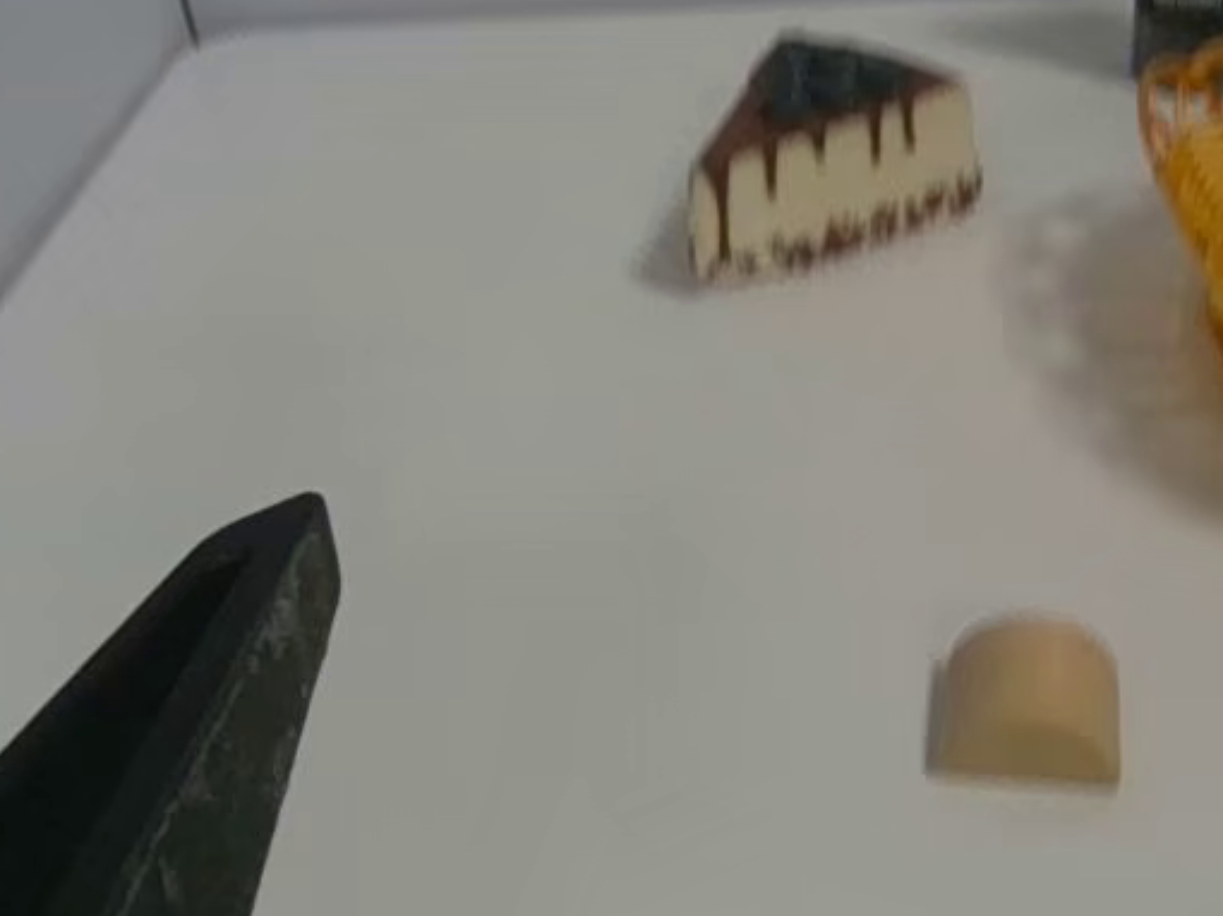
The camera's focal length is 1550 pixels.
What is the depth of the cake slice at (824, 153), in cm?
46.5
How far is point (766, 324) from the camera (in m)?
0.443
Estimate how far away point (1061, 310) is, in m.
0.441
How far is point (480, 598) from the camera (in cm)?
36.1
